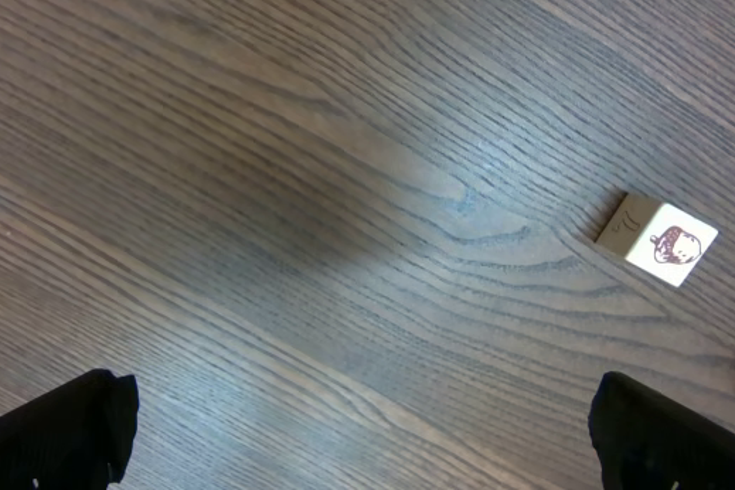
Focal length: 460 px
The camera sees the face drawing at (679, 249) at a depth of 20.6cm.
The real width of the face drawing at (679, 249) is roughly 2.0cm.
